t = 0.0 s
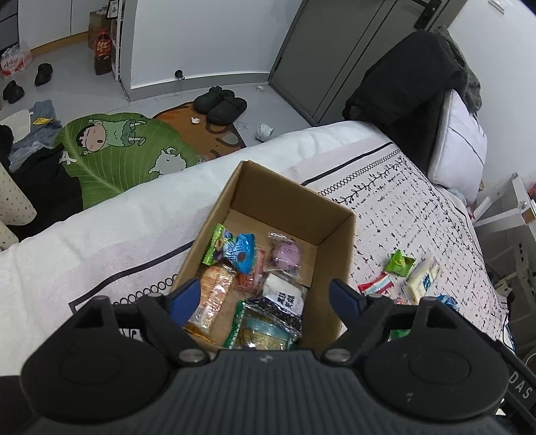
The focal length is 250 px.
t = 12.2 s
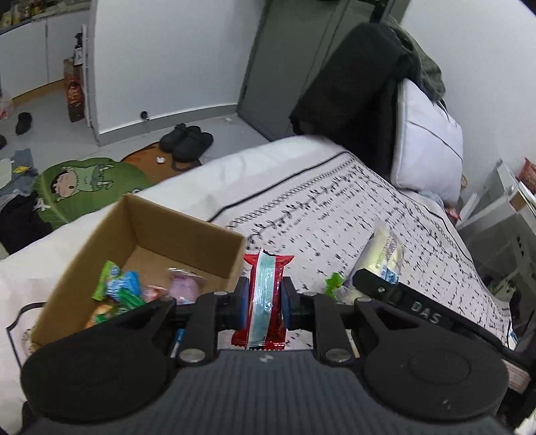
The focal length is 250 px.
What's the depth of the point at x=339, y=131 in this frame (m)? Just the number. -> 0.592
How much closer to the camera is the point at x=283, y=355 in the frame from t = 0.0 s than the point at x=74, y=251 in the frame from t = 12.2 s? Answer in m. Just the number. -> 0.216
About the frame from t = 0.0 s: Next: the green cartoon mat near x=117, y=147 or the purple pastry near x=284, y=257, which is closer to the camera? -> purple pastry
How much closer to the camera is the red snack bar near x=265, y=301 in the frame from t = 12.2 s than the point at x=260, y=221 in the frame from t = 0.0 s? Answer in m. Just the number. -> 0.228
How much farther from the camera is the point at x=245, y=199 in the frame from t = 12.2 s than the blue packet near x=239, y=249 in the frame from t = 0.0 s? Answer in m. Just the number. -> 0.132
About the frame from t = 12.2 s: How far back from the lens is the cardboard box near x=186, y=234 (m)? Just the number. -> 0.271
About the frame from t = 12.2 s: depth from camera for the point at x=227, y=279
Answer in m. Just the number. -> 0.312
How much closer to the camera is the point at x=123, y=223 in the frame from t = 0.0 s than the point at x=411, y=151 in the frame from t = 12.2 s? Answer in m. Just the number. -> 0.218
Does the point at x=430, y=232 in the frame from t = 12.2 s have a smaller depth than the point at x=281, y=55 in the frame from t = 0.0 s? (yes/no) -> Yes.
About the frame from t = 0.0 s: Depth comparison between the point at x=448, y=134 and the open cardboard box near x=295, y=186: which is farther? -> point at x=448, y=134
